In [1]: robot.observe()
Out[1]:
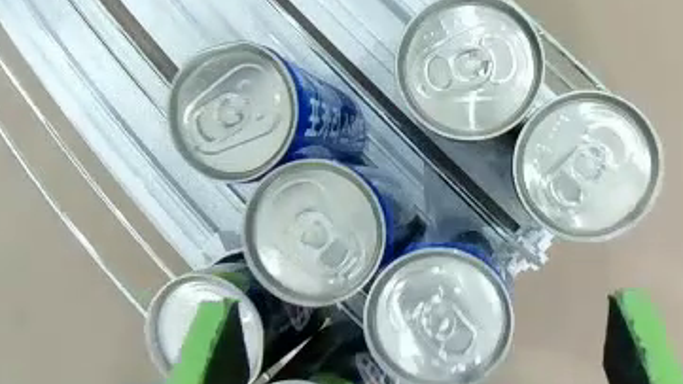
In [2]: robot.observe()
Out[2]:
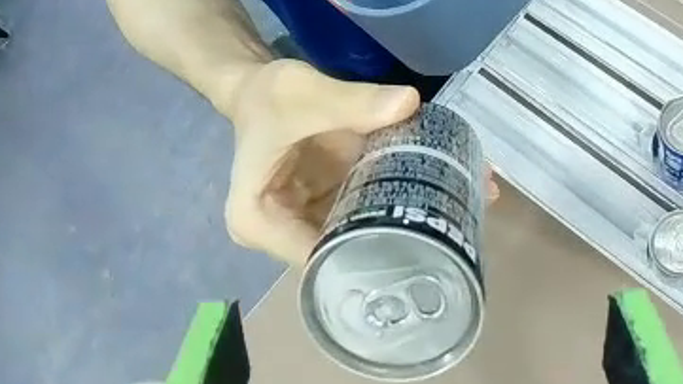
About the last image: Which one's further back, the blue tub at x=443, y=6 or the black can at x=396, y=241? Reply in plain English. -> My answer is the blue tub.
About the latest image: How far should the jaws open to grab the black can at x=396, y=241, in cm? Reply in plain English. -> My estimate is 5 cm.
